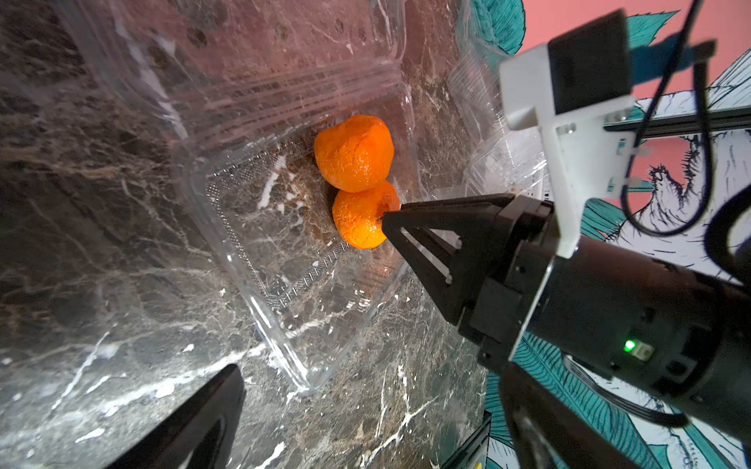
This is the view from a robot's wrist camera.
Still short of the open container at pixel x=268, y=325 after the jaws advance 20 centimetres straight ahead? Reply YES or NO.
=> NO.
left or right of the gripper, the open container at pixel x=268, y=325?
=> Going by the photo, left.
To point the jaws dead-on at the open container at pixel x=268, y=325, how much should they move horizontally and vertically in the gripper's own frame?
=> Go 7.0 centimetres to the left and 5.1 centimetres down.
